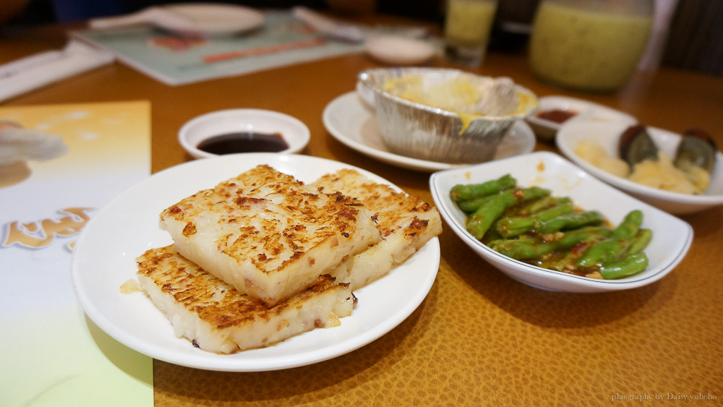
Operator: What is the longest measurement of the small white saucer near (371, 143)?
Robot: Estimated 164mm.
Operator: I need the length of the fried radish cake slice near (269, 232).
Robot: Around 95mm long.
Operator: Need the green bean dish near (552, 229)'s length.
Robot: Somewhere around 113mm.
